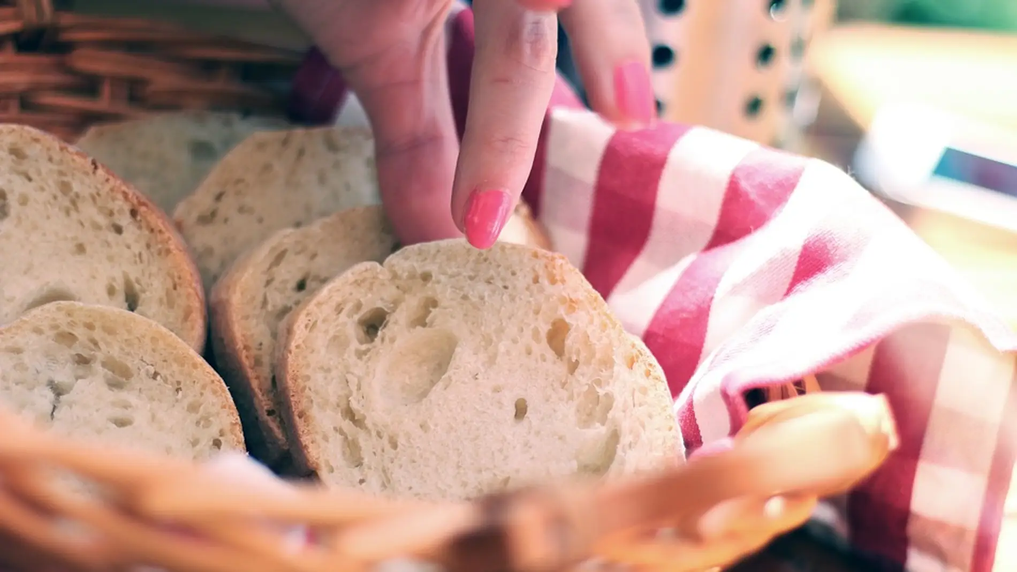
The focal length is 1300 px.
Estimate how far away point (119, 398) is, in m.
0.270
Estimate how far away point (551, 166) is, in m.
0.347
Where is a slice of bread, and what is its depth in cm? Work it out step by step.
Location: (469, 377)
Endpoints: (276, 365), (667, 389)
Span in pixels = sqrt((667 - 276)**2 + (389 - 365)**2) = 392 px
Actual span ~ 8.5 cm
Distance = focal length * actual span / span in pixels = 1300 * 8.5 / 392 = 28.2 cm
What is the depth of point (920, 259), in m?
0.276
